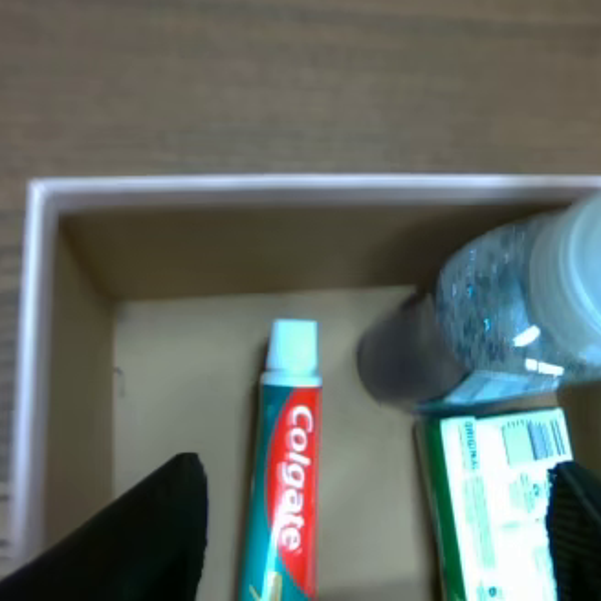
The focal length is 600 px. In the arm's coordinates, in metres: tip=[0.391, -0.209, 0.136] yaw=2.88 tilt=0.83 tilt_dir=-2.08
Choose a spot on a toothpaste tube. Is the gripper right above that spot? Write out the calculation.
Toothpaste tube: pixel (281, 521)
Going straight down, the gripper lands at: (291, 484)
Gap right in the picture ~ -0.002 m
Gap up in the picture ~ -0.012 m
Picture right, in the arm's axes = (cos(yaw), sin(yaw)) = (cos(2.88), sin(2.88)) = (-0.966, 0.259)
Picture up, in the arm's axes = (-sin(yaw), cos(yaw)) = (-0.259, -0.966)
Move = gap right * picture right + gap up * picture up = -0.002 * (-0.966, 0.259) + (-0.012) * (-0.259, -0.966) = (0.005, 0.011) m
Goal = tip + move = (0.391, -0.209) + (0.005, 0.011) = (0.396, -0.198) m
Length of the move = sqrt(0.005**2 + 0.011**2) = 0.012 m
Lined up (within 0.02 m)? 0.012 < 0.02, so yes
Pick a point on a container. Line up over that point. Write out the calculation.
Container: pixel (171, 261)
Going straight down, the gripper lands at: (291, 484)
Gap right in the picture ~ -0.045 m
Gap up in the picture ~ 0.068 m
Picture right, in the arm's axes = (cos(yaw), sin(yaw)) = (cos(2.88), sin(2.88)) = (-0.966, 0.259)
Picture up, in the arm's axes = (-sin(yaw), cos(yaw)) = (-0.259, -0.966)
Move = gap right * picture right + gap up * picture up = -0.045 * (-0.966, 0.259) + 0.068 * (-0.259, -0.966) = (0.026, -0.077) m
Goal = tip + move = (0.391, -0.209) + (0.026, -0.077) = (0.417, -0.286) m
Length of the move = sqrt(0.026**2 + (-0.077)**2) = 0.081 m
Lined up already (within 0.02 m)? 0.081 >= 0.02, so no
